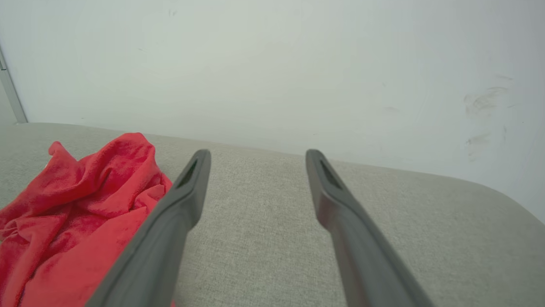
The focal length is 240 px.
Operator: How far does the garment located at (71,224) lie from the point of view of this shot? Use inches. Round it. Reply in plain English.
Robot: Roughly 10 inches.
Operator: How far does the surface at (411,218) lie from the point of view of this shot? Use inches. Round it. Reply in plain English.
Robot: Roughly 13 inches.
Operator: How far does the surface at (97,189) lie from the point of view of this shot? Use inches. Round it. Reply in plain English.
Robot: Roughly 10 inches.
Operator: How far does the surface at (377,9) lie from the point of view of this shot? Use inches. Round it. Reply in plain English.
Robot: Roughly 19 inches.
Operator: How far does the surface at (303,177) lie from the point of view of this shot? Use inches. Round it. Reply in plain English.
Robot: Roughly 15 inches.
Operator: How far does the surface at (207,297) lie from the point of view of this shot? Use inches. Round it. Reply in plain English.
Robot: Roughly 8 inches.
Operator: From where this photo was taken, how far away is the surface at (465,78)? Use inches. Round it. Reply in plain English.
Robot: Close to 20 inches.
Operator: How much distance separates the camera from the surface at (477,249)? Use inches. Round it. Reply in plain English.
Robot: The camera is 11 inches from the surface at (477,249).
